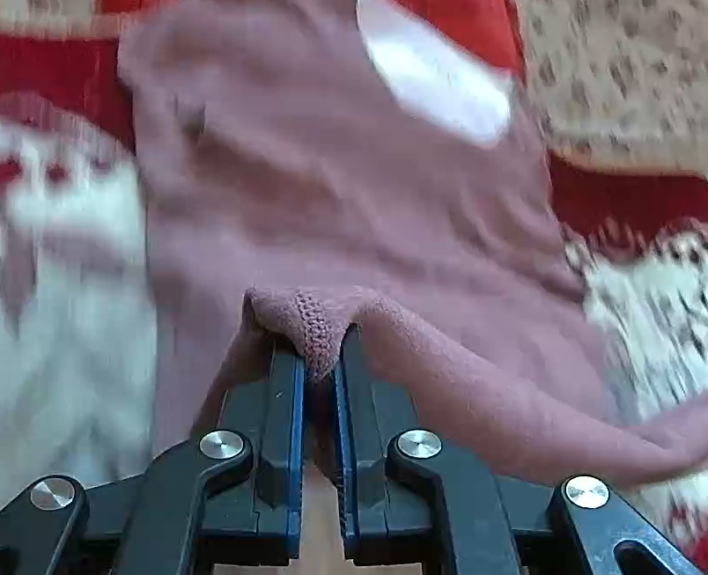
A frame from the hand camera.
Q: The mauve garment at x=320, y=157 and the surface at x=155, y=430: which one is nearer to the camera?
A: The surface at x=155, y=430 is in front.
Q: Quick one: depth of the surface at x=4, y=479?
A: It's 17.1 cm away.
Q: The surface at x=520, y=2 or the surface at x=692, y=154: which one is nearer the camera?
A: The surface at x=520, y=2 is closer.
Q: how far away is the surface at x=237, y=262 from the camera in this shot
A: 26.9 cm.
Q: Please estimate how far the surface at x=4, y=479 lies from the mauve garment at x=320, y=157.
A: Just about 26.3 cm.
